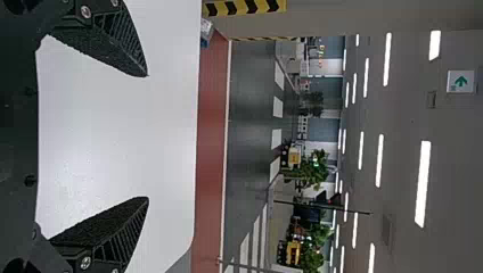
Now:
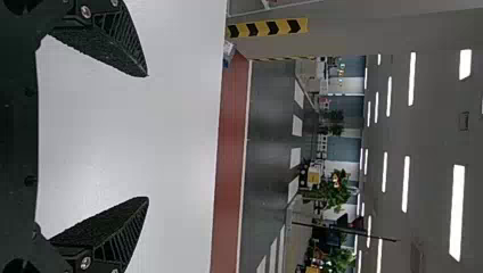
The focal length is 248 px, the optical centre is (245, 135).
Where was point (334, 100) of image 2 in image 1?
[314, 82]
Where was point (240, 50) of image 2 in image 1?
[219, 29]
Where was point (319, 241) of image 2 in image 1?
[300, 218]
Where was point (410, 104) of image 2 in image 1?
[385, 84]
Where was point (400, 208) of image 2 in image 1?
[374, 184]
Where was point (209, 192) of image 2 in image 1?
[190, 164]
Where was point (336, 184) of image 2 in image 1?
[316, 164]
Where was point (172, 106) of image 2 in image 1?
[152, 80]
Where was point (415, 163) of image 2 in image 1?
[387, 140]
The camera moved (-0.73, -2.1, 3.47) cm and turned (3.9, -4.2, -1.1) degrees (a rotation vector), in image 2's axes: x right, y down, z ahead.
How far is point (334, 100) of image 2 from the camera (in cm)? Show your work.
Match in image 1: (314, 82)
Lens distortion: small
Corrected for the turn = (314, 82) rotated by (-3.9, 4.2, 1.1) degrees = (334, 100)
Parallax in x = 334 - 334 = 0 px, too small to triangulate
Depth ≈ 1189.1 cm
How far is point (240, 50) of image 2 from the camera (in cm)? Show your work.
Match in image 1: (219, 29)
Lens distortion: small
Corrected for the turn = (219, 29) rotated by (-3.9, 4.2, 1.1) degrees = (240, 49)
Parallax in y = 49 - 50 = -1 px, too small to triangulate
Depth ≈ 279.4 cm
